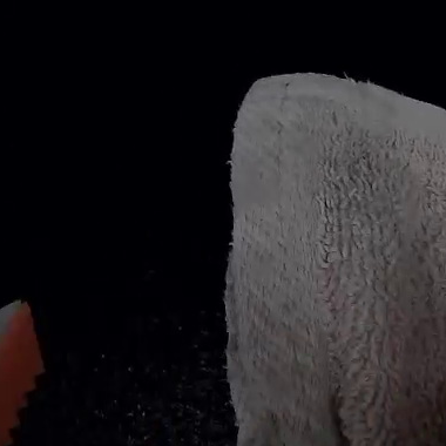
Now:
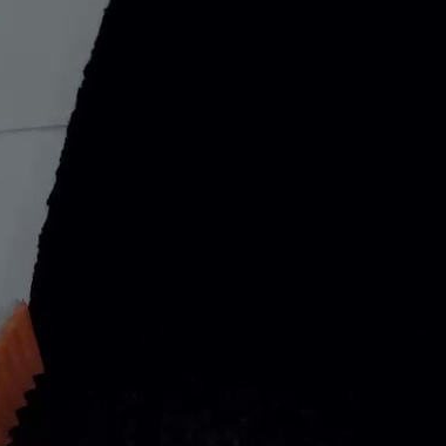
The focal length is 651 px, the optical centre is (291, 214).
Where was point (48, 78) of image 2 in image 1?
out of view
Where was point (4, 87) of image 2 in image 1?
out of view
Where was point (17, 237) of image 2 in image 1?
out of view
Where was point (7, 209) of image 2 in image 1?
out of view
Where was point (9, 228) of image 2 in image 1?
out of view
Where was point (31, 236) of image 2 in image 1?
out of view
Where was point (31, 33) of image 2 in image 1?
out of view
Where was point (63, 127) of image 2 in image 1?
out of view
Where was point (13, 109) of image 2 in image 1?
out of view
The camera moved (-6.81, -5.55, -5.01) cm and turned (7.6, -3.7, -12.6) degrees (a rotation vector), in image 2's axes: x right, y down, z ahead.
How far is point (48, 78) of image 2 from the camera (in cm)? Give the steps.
Same point in image 1: out of view, so can't triangulate
Estimated depth ≈ 35.5 cm
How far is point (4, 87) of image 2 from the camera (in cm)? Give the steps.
Same point in image 1: out of view, so can't triangulate
Estimated depth ≈ 36.1 cm
